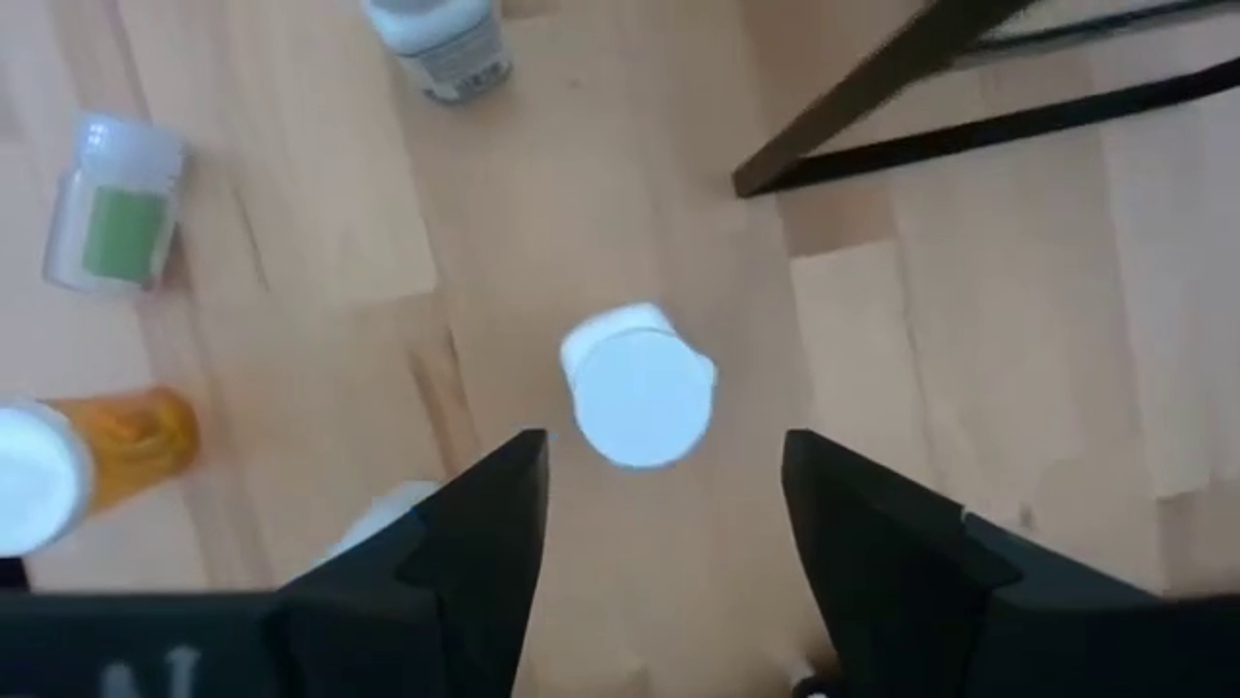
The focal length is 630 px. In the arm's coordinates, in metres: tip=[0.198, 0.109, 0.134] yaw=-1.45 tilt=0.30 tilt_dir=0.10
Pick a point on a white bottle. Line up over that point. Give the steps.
White bottle: pixel (640, 394)
Going straight down, the gripper lands at: (655, 401)
Gap right in the picture ≈ -0.005 m
Gap up in the picture ≈ 0.003 m
Picture right, in the arm's axes = (cos(yaw), sin(yaw)) = (cos(-1.45), sin(-1.45)) = (0.121, -0.993)
Picture up, in the arm's axes = (-sin(yaw), cos(yaw)) = (0.993, 0.121)
Move = gap right × picture right + gap up × picture up = -0.005 × (0.121, -0.993) + 0.003 × (0.993, 0.121) = (0.002, 0.005) m
New position = tip + move = (0.198, 0.109) + (0.002, 0.005) = (0.200, 0.114) m
Length of the move = √(0.002² + 0.005²) = 0.005 m
Lined up before the move (within 0.02 m)? 0.005 < 0.02, so yes
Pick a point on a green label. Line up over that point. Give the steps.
Green label: pixel (117, 194)
Going straight down, the gripper lands at: (655, 401)
Gap right in the picture ≈ -0.184 m
Gap up in the picture ≈ 0.065 m
Picture right, in the arm's axes = (cos(yaw), sin(yaw)) = (cos(-1.45), sin(-1.45)) = (0.121, -0.993)
Picture up, in the arm's axes = (-sin(yaw), cos(yaw)) = (0.993, 0.121)
Move = gap right × picture right + gap up × picture up = -0.184 × (0.121, -0.993) + 0.065 × (0.993, 0.121) = (0.042, 0.191) m
New position = tip + move = (0.198, 0.109) + (0.042, 0.191) = (0.240, 0.300) m
Length of the move = √(0.042² + 0.191²) = 0.196 m
Lined up before the move (within 0.02 m)? 0.196 ≥ 0.02, so no
